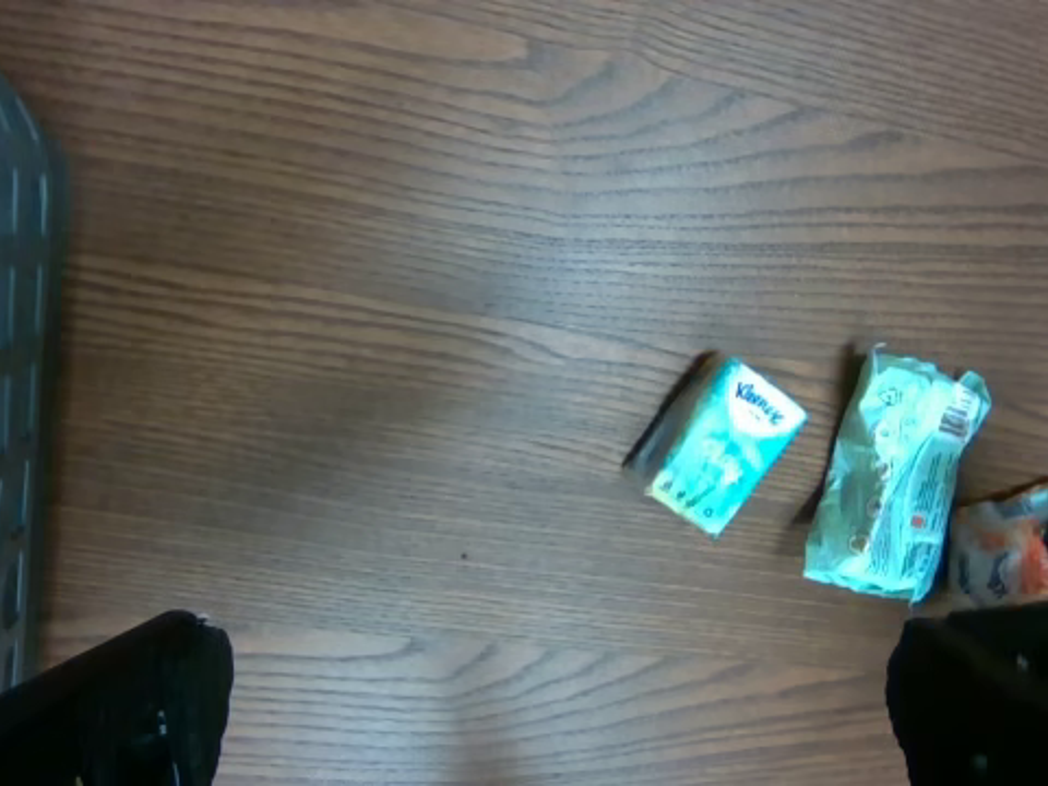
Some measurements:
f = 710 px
Q: Judging by the image, how wide do you think the teal packet near (x=728, y=424) is? Measure in cm. Answer in JSON.
A: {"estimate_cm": 5.6}
